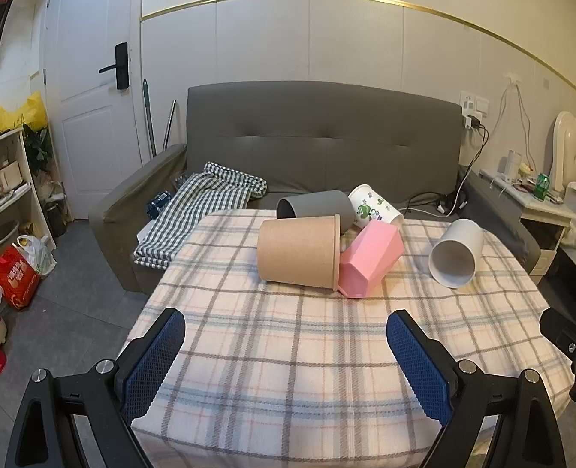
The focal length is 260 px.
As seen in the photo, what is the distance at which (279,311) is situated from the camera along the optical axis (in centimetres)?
28.1

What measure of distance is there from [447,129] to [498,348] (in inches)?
37.48

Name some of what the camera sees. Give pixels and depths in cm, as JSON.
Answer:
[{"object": "woven plaid cloth", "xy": [295, 352], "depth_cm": 23.5}, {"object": "brown cup", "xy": [299, 252], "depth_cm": 27.1}, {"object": "pink cup", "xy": [370, 260], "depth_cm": 28.2}]

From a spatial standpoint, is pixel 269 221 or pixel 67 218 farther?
pixel 67 218

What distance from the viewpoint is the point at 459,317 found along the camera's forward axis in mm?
263

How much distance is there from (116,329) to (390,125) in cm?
129.8

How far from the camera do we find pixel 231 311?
0.912 feet

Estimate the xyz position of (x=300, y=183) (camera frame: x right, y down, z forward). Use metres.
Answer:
(0.049, -0.198, 1.023)

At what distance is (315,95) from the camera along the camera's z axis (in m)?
0.89

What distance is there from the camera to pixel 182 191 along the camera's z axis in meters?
0.84

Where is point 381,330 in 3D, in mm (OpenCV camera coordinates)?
(101, 102, 257)

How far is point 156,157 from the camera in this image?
0.97 metres

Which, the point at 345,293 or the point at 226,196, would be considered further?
the point at 226,196

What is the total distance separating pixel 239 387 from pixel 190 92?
43.06 inches

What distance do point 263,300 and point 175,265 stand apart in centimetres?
14.0

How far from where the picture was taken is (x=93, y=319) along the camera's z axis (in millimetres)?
814

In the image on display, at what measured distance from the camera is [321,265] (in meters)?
0.27

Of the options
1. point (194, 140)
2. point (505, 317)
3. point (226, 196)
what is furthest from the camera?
point (194, 140)
